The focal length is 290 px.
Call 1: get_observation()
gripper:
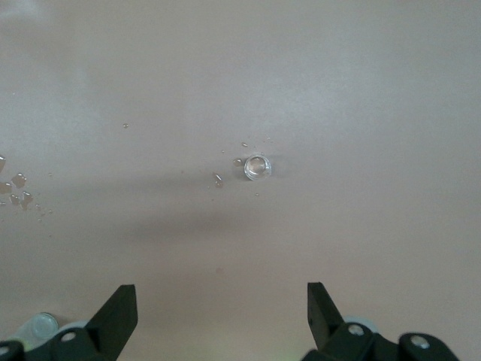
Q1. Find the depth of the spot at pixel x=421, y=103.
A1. 58.9 centimetres.

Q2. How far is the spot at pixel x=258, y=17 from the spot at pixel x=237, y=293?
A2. 59.3 centimetres.

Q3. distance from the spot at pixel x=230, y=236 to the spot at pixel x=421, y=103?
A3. 48.6 centimetres.

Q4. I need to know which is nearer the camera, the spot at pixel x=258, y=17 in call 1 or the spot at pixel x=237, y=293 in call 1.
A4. The spot at pixel x=258, y=17 in call 1.

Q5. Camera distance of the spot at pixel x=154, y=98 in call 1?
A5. 60.5 centimetres.

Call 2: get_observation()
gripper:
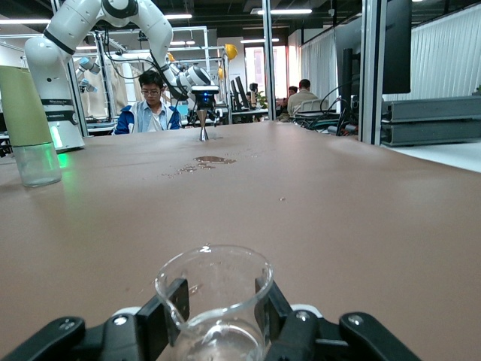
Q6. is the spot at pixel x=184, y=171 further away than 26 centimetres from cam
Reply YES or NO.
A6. YES.

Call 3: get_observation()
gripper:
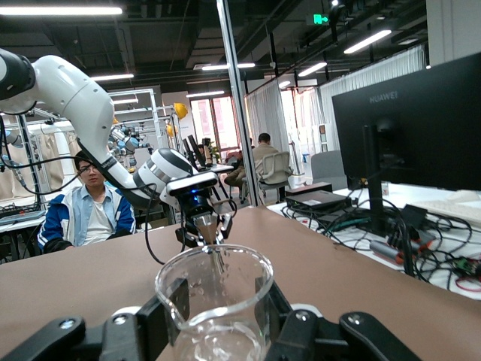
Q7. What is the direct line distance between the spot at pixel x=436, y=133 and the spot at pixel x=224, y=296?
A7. 79.2 centimetres.

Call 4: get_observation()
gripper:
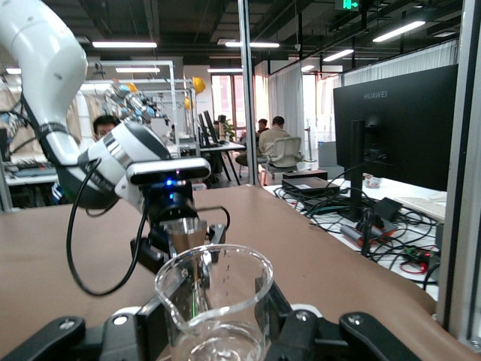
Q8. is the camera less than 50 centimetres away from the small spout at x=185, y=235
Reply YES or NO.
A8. YES.

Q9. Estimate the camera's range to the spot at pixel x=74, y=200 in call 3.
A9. 179.5 centimetres.

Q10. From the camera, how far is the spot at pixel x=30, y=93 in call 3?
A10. 60.6 centimetres.

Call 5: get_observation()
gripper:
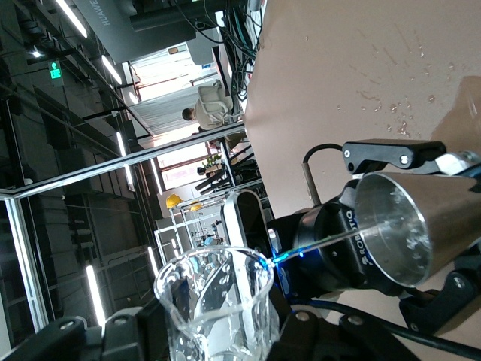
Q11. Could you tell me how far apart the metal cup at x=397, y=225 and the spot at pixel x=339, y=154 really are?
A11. 38.2 centimetres.

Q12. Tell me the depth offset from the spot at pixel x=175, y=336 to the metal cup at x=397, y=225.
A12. 2.8 centimetres.

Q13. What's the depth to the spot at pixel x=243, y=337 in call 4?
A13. 12.5 centimetres.

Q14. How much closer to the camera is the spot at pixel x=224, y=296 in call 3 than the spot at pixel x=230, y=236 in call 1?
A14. 49.2 centimetres.

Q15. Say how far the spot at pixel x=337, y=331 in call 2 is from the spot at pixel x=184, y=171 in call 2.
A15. 56.9 centimetres.

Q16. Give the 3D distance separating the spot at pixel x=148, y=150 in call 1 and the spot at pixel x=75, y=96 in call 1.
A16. 18.9 centimetres.

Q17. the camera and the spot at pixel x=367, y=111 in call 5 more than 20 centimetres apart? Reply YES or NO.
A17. YES.

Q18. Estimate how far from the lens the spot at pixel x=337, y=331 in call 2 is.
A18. 10.5 centimetres.

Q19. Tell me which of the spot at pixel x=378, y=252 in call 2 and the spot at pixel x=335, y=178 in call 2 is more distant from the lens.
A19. The spot at pixel x=335, y=178 in call 2.

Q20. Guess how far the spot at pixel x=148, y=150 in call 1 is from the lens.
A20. 62.3 centimetres.

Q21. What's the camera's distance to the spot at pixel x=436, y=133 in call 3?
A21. 73.6 centimetres.

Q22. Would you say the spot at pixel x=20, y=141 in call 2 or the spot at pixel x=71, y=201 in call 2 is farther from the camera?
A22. The spot at pixel x=20, y=141 in call 2.

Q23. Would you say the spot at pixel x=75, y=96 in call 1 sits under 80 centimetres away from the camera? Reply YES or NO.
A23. YES.

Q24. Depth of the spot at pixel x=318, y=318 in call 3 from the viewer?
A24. 11.3 centimetres.

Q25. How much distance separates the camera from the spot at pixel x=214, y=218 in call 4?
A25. 103.7 centimetres.

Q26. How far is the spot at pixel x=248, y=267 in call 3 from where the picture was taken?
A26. 15.2 centimetres.

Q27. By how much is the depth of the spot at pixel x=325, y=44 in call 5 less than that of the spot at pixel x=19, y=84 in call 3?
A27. 11.3 centimetres.

